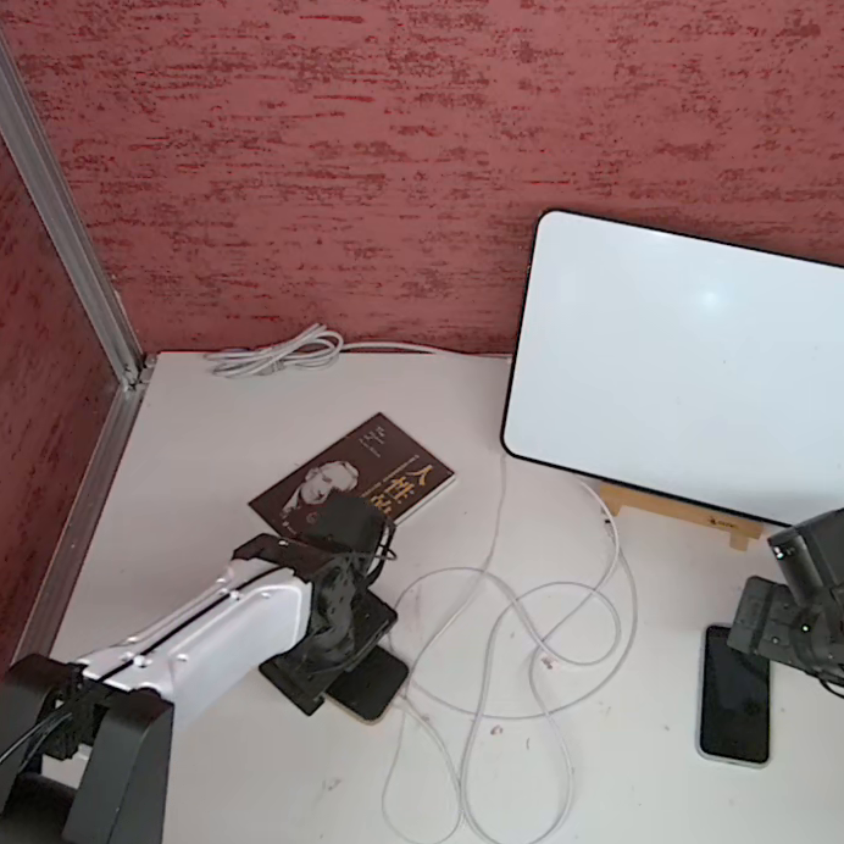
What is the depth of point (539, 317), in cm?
99.8
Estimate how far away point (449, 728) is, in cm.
89.9
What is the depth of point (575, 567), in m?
1.022
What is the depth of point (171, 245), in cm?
113.0
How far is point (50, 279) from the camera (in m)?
1.077
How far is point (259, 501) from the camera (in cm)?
106.7
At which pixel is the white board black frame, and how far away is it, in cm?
(754, 381), 91.7 cm
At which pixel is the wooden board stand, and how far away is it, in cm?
(743, 533), 101.7 cm
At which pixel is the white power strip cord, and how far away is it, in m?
(316, 340), 1.211 m
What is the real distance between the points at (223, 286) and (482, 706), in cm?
65.2
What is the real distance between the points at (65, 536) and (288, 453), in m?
0.295
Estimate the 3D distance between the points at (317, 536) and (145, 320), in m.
0.634
